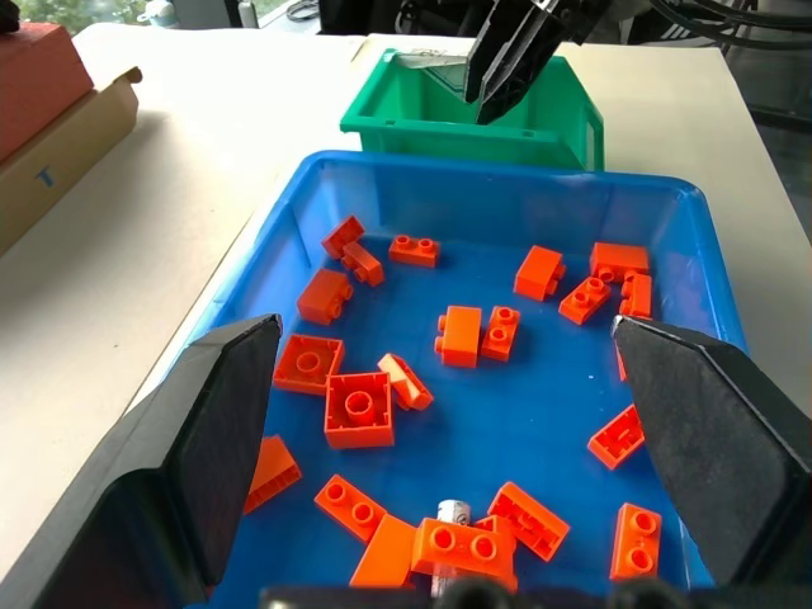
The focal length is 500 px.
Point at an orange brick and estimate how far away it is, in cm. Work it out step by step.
Pixel: (636, 557)
Opposite edges: (614, 540), (658, 545)
Apparent span = √((658 − 614)² + (545 − 540)²) = 44 px
Real span ≈ 1.6 cm
Distance from the camera = focal length × real span / apparent span = 500 × 1.6 / 44 = 18.2 cm
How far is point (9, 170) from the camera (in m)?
0.341
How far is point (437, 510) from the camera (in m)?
0.214
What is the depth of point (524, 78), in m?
0.290
